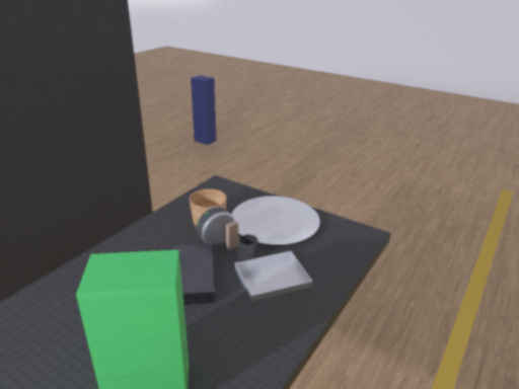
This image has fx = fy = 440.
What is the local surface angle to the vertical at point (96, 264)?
~90 degrees
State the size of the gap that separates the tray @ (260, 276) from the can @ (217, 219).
~8.4 cm
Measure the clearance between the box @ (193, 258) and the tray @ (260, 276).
~4.5 cm
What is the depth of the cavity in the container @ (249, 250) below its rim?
~4.3 cm
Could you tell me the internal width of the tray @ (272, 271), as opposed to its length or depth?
~10.1 cm
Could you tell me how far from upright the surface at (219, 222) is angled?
~1 degree
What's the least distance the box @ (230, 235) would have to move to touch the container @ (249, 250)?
~2.4 cm
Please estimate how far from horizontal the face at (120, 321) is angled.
~90 degrees
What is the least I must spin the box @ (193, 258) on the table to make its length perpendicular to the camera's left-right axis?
~8 degrees
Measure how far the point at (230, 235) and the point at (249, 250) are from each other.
~6.3 cm
